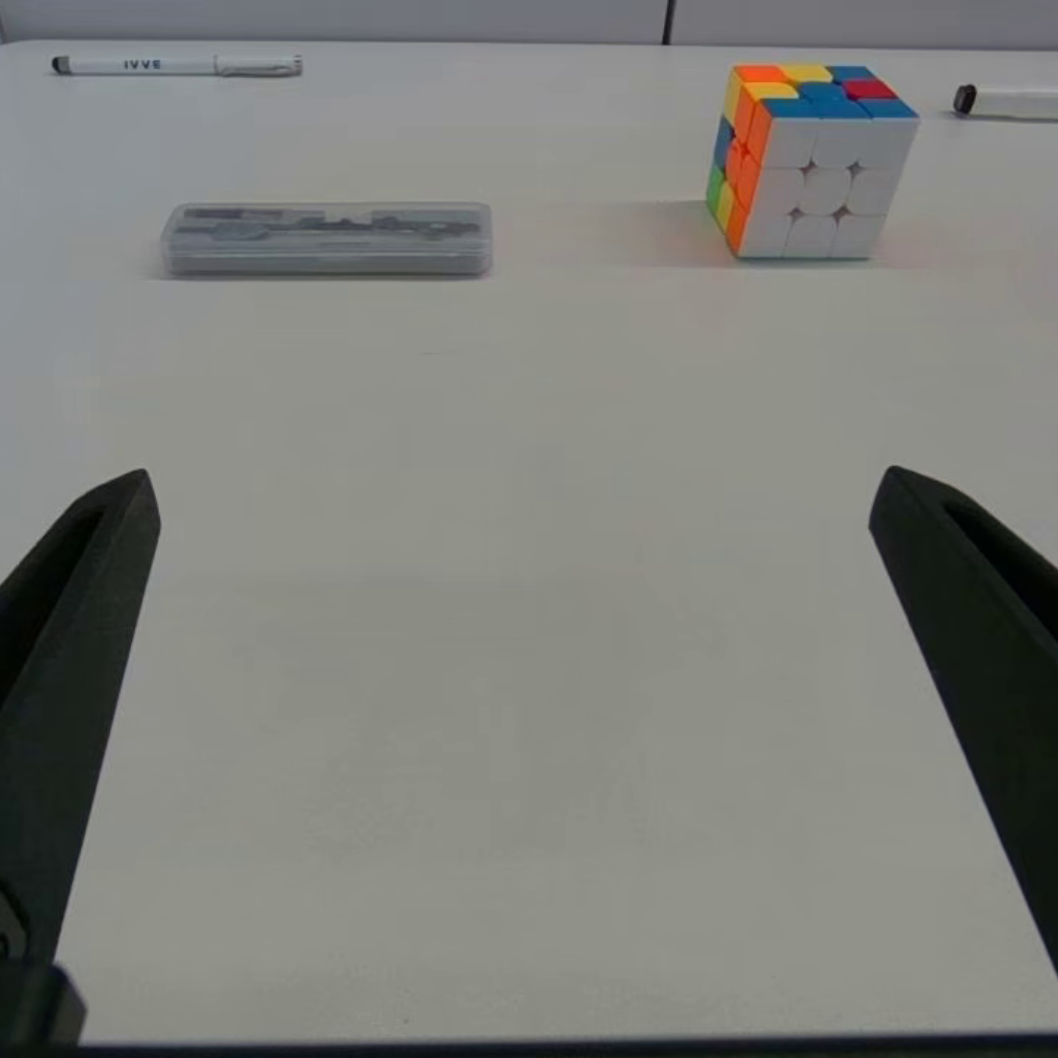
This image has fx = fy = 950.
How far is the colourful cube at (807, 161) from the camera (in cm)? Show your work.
True size ≈ 7.3 cm
Edges: (711, 161), (905, 161)
Size in the image = 905 - 711 = 194 px
Distance from the camera = focal length * true size / size in the image = 950 * 7.3 / 194 = 35.7 cm
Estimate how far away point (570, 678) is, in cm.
22.0
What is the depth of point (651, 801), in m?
0.20
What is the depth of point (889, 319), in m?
0.34
